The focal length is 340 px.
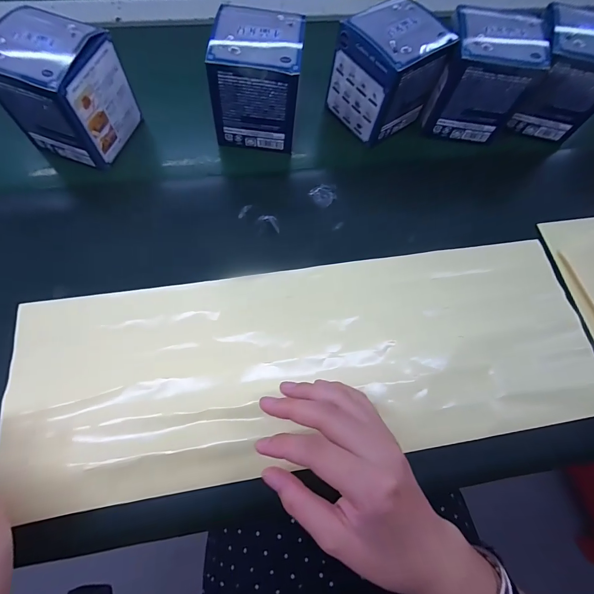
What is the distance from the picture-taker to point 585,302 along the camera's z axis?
32.5 cm

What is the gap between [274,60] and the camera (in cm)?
28.4

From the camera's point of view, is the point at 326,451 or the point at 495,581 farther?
the point at 495,581

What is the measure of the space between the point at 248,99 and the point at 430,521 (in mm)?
354

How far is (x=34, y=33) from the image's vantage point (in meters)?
0.262

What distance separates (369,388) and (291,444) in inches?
3.90

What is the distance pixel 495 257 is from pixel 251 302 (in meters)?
0.272

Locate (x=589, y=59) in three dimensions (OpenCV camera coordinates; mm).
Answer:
(270, -220, 318)

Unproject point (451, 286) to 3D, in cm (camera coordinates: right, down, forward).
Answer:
(18.7, -1.2, 41.7)

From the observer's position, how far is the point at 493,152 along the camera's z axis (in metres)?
0.443

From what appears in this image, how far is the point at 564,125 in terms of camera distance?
38.0 cm

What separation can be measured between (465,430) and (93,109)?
16.39 inches

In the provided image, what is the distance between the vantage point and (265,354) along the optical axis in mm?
282

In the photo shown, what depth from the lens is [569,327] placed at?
31.8 centimetres

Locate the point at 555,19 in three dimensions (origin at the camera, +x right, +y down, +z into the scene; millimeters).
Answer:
(255, -274, 338)

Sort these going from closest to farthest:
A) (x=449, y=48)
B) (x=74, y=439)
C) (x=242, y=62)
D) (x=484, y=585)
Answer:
1. (x=484, y=585)
2. (x=74, y=439)
3. (x=242, y=62)
4. (x=449, y=48)

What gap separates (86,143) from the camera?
0.994 feet

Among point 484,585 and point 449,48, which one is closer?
point 484,585

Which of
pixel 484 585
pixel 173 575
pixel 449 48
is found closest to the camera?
pixel 484 585

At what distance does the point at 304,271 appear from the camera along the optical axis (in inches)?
12.62

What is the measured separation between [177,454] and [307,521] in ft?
0.355
